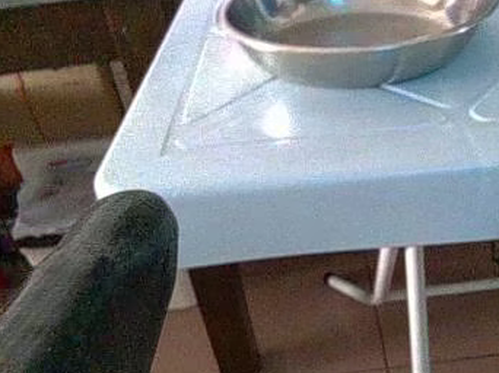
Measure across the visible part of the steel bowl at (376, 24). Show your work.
Real size ≈ 13.6 cm
Endpoints: (219, 24), (477, 24)
Size in the image = 477 - 219 = 258 px
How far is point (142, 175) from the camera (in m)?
0.252
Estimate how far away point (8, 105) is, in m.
1.131
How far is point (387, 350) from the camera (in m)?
1.038
